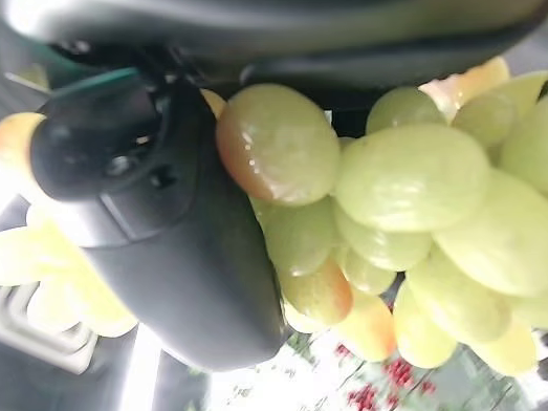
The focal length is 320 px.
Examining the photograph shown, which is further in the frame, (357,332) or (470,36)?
(357,332)

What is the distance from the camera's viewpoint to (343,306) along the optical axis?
10.0cm

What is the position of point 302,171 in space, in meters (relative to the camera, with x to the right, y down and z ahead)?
(0.005, -0.007, 0.061)

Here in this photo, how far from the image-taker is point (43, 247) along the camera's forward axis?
0.095m

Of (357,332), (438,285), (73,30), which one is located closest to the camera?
(73,30)

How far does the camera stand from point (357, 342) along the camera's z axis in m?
0.116

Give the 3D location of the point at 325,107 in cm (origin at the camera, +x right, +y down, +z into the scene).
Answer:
(1.2, -2.3, 7.6)

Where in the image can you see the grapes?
(420, 198)

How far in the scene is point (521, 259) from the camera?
0.063 meters

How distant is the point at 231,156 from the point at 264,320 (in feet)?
0.166

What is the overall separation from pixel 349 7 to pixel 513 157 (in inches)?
1.94

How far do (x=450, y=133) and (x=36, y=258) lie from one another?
11.8 cm

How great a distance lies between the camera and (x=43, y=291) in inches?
4.04

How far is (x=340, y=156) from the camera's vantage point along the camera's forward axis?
0.222 ft

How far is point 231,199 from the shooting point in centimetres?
6.8

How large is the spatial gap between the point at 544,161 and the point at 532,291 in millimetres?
26

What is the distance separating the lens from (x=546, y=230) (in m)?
0.064
